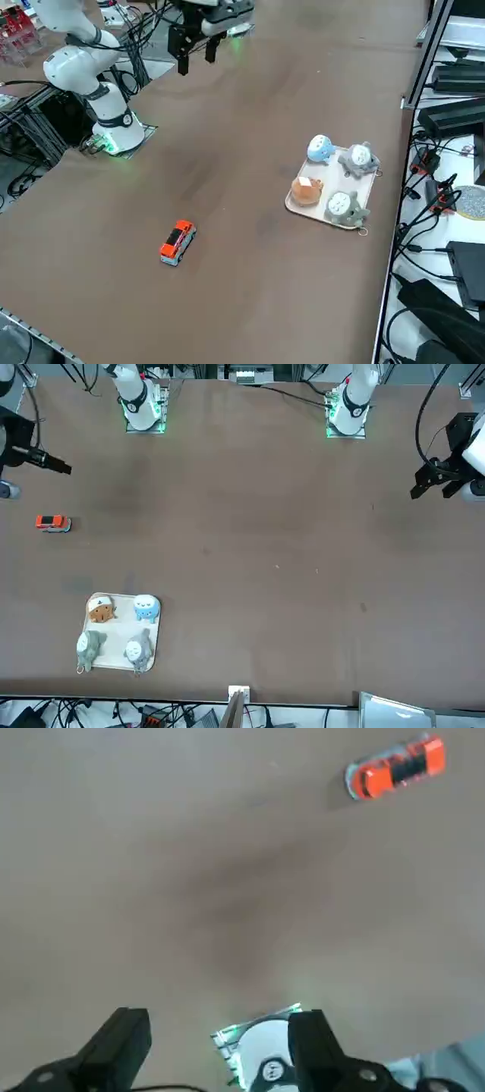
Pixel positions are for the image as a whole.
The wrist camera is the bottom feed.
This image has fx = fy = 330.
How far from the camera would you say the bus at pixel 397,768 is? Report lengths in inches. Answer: 17
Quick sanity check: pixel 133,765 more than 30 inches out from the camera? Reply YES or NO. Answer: NO
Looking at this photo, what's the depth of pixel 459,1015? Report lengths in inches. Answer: 29
